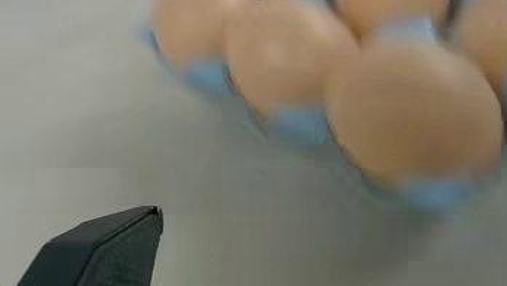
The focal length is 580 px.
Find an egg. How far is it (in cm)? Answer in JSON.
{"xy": [417, 111], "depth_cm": 14.5}
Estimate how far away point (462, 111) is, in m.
0.145
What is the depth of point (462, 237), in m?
0.161
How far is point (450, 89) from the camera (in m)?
0.145
